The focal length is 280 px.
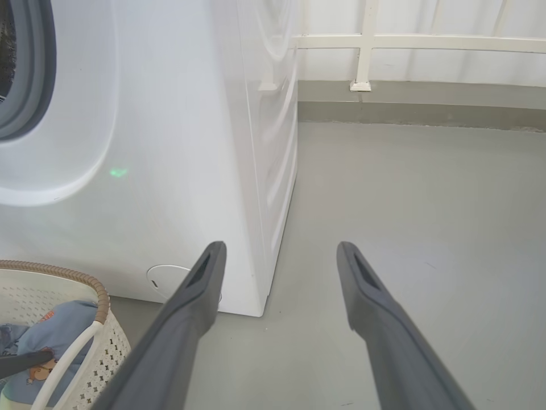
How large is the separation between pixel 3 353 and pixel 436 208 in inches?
30.58

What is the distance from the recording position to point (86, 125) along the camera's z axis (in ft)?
0.821

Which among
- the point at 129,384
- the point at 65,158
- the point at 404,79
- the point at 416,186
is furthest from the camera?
the point at 404,79

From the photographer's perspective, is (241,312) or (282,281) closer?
(241,312)

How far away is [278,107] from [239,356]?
0.342 metres

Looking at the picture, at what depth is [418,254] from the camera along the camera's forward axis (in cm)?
50.0

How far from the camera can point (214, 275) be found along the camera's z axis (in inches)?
3.43

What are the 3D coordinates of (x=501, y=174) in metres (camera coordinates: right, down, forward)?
(0.556, -0.074, 0.670)

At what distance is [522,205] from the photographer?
1.911ft

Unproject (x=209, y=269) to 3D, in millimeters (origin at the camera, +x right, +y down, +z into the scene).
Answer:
(-20, 20, 86)

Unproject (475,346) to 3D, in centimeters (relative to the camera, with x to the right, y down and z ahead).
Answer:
(27.4, 19.2, 37.3)

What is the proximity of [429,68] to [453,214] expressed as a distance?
685mm

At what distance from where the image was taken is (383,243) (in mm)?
526

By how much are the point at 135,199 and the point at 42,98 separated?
0.118 meters

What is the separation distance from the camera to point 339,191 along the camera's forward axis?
0.655 meters

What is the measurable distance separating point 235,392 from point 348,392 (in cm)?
14.0

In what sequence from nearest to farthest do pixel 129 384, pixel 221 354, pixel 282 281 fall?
pixel 129 384 → pixel 221 354 → pixel 282 281

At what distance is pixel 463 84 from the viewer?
0.979 metres

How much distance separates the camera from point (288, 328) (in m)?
0.409

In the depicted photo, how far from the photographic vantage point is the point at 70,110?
24.5 cm

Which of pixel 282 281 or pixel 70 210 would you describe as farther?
pixel 282 281

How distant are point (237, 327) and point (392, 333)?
386 millimetres
